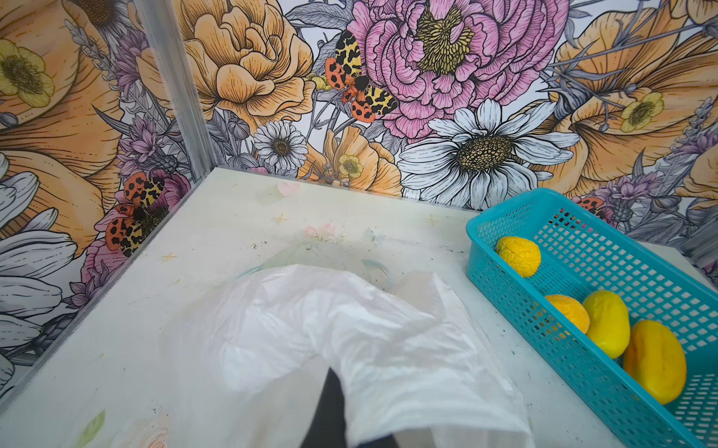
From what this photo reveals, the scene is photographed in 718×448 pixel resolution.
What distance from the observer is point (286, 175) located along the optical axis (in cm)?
64.3

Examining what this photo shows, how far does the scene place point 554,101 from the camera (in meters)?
0.455

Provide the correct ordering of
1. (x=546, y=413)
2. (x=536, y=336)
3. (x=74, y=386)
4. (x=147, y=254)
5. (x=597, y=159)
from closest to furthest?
(x=74, y=386)
(x=546, y=413)
(x=536, y=336)
(x=147, y=254)
(x=597, y=159)

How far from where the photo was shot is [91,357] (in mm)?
324

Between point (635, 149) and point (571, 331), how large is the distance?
421mm

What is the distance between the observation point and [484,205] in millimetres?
615

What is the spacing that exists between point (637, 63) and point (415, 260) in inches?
18.28

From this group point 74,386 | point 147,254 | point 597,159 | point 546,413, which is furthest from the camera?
point 597,159

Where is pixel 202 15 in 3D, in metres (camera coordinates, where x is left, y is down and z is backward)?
(0.259, -0.329, -0.444)

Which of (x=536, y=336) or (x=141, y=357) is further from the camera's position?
(x=536, y=336)

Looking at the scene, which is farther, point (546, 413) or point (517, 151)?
point (517, 151)

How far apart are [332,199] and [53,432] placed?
488 mm

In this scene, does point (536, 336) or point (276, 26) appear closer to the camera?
point (536, 336)

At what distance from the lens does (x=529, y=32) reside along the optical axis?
40.0 centimetres

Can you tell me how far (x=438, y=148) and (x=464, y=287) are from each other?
271 millimetres

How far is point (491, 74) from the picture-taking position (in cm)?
44.2

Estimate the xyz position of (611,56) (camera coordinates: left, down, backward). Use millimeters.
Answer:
(-421, -239, -404)

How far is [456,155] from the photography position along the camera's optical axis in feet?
1.791

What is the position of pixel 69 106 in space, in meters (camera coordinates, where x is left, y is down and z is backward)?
(0.380, -0.138, -0.341)

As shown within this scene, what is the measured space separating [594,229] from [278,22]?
65.7cm

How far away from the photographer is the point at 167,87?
0.491 m

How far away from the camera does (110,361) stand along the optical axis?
0.323 m

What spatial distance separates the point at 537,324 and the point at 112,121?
27.94 inches
